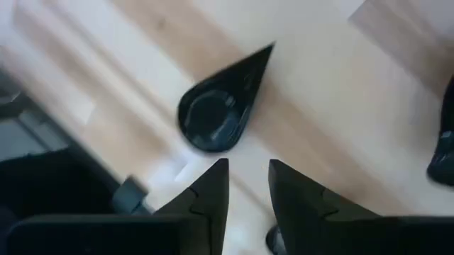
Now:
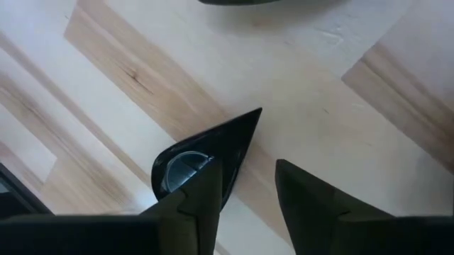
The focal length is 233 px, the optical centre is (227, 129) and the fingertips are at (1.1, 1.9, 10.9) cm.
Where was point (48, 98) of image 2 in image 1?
[86, 49]
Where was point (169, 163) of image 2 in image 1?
[192, 104]
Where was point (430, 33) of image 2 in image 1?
out of view
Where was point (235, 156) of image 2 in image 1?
[248, 94]
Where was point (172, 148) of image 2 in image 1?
[195, 88]
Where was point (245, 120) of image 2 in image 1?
[256, 60]
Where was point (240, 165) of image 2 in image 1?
[253, 101]
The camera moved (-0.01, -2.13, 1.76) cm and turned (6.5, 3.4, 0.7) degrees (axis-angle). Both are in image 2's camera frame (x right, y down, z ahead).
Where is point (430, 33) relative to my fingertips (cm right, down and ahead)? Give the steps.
Match in image 1: out of view, so can't triangulate
Estimated depth ≈ 9.9 cm
Right of the camera = (x - centre x) * depth / focal length = (430 - 227) * 9.9 / 233 = 8.6 cm
Down from the camera = (y - centre y) * depth / focal length = (33 - 129) * 9.9 / 233 = -4.1 cm
From the fingertips = (right, down, depth) - fingertips = (8.6, -4.1, 9.9) - (1.1, 1.9, 10.9) = (7.5, -6.0, -1.0) cm
Would closing now pinch that exact spot? no
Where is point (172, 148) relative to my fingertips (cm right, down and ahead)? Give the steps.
Match in image 1: (195, 88)
Lens distortion: small
With the camera's turn undone = (195, 88) rotated by (-6.5, -3.4, -0.7) degrees = (181, 115)
Shift in y = 115 - 148 = -33 px
Pixels from centre = 115 - 129 = -14 px
Depth = (focal length * move down - pixels from centre * move ahead) / shift = (233 * (-2.13) - (-14) * 1.76) / (-33) = (-496.29 - (-24.64)) / (-33) = -471.65 / (-33) = 14.3 cm
Right of the camera = (x - centre x) * depth / focal length = (172 - 227) * 14.3 / 233 = -3.4 cm
Down from the camera = (y - centre y) * depth / focal length = (148 - 129) * 14.3 / 233 = 1.2 cm
From the fingertips = (right, down, depth) - fingertips = (-3.4, 1.2, 14.3) - (1.1, 1.9, 10.9) = (-4.5, -0.7, 3.4) cm
Would closing now pinch that exact spot? no
